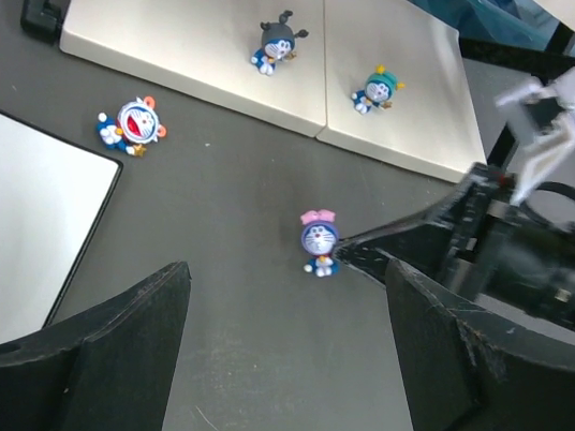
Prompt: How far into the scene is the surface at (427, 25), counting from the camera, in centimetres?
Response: 55.6 centimetres

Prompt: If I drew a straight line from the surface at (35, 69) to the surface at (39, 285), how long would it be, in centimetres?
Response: 16.3 centimetres

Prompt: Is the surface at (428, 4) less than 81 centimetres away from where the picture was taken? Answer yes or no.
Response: Yes

